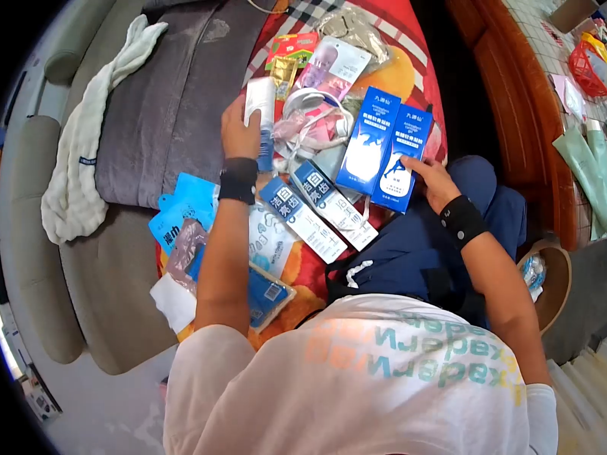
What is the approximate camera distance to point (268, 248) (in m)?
0.460

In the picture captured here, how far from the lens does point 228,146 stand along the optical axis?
311 millimetres

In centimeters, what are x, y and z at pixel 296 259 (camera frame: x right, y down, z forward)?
(-1.5, 6.3, 46.1)

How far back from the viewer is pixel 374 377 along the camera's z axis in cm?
15.1

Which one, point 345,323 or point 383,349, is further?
point 345,323

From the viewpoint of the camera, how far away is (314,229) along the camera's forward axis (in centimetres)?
40.9

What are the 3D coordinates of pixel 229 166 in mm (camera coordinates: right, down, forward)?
(-106, -85, 312)

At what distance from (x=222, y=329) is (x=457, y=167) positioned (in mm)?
436

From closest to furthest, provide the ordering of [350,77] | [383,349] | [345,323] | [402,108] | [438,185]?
[383,349] < [345,323] < [438,185] < [402,108] < [350,77]

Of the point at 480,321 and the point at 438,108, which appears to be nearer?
the point at 480,321

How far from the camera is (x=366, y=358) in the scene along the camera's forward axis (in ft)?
0.542

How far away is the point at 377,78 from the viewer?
36.2 centimetres

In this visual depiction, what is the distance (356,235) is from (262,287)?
221 mm

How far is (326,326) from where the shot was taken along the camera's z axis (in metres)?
0.197

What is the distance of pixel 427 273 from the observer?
0.983ft

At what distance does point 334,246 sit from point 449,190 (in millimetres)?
217

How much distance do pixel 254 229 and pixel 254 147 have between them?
0.185 metres

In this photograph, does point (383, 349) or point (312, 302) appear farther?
point (312, 302)

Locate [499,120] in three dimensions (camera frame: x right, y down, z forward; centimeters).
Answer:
(58.9, -34.6, 47.6)

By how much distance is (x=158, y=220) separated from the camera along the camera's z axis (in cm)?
42.3

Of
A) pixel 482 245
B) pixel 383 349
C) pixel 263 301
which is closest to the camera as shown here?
pixel 383 349

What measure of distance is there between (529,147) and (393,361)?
64.5cm

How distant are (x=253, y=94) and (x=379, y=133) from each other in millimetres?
240
